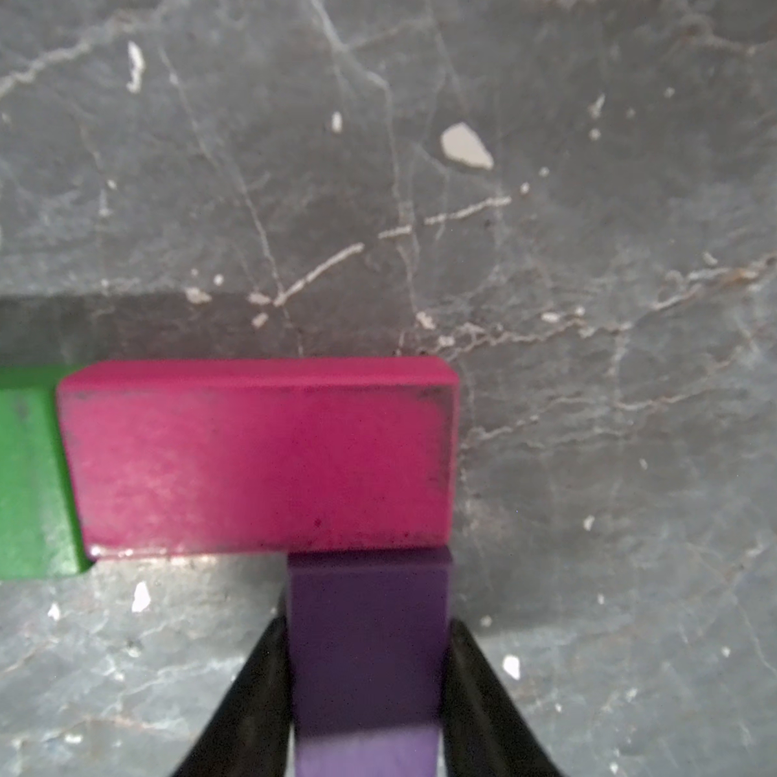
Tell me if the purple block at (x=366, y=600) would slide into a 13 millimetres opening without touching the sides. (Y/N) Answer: N.
